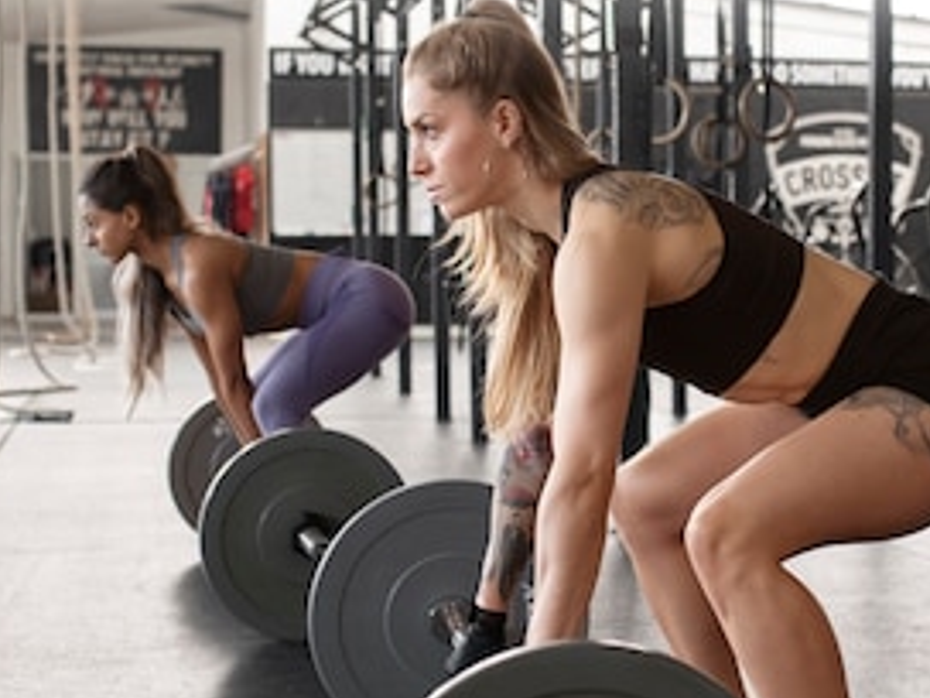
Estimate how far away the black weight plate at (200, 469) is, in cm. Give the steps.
Opposite edges: (213, 400), (196, 529)
Actual size ≈ 26.2 cm
Size in pixels = √((213 - 196)² + (529 - 400)²) = 130 px
Focal length ≈ 1820 px
Distance = focal length × actual size / size in pixels = 1820 × 26.2 / 130 = 366.8 cm
